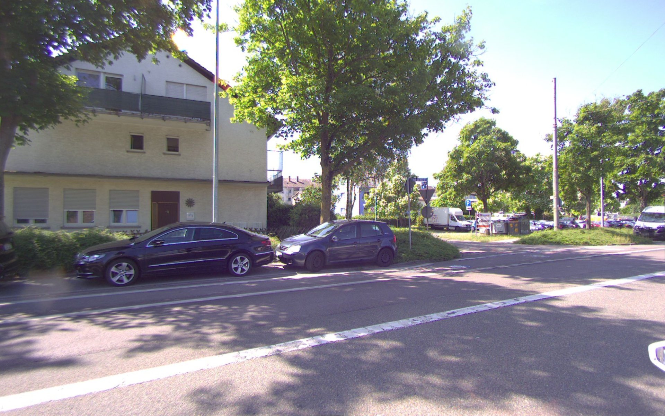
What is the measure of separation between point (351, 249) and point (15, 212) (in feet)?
50.4

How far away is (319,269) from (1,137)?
357 inches

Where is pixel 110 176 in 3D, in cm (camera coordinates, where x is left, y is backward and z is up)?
(1044, -1584, 150)

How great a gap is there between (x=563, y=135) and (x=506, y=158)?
404 centimetres

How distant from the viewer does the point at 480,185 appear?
98.5ft

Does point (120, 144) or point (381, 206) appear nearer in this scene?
point (120, 144)

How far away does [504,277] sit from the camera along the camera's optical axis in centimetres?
825

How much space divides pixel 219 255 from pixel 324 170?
625 cm

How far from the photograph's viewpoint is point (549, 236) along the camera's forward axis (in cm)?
2181

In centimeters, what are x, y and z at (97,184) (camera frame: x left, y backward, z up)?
(1129, -1623, 120)

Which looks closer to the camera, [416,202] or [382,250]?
[382,250]

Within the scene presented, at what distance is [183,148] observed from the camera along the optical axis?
695 inches

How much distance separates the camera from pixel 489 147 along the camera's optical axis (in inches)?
1103

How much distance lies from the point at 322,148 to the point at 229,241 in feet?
20.5

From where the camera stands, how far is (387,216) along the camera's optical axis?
52790 mm

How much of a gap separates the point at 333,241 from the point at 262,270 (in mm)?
2253

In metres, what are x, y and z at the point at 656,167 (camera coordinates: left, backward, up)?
(-26.41, -28.02, 3.40)

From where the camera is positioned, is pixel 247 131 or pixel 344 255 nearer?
pixel 344 255

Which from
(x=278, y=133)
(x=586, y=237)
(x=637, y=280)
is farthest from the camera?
(x=586, y=237)

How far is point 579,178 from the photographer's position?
23.8m

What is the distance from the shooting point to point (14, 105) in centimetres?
866

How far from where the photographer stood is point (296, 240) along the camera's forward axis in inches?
403

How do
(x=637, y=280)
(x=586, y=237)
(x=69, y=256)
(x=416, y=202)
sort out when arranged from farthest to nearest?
(x=416, y=202), (x=586, y=237), (x=69, y=256), (x=637, y=280)
